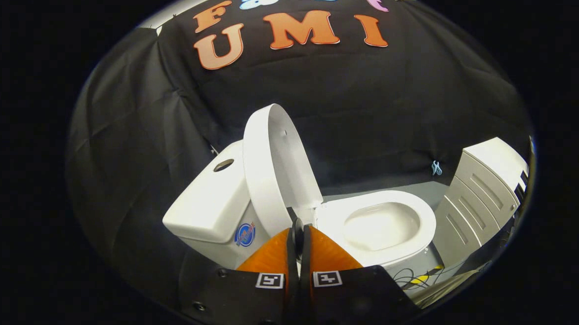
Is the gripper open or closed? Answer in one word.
Closed

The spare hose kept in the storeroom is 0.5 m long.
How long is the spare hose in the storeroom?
The spare hose in the storeroom is 0.5 m long.

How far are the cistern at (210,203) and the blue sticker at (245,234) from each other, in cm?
7.7cm

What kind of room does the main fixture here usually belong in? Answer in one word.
Bathroom

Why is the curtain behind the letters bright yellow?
It isn't yellow; it's black.

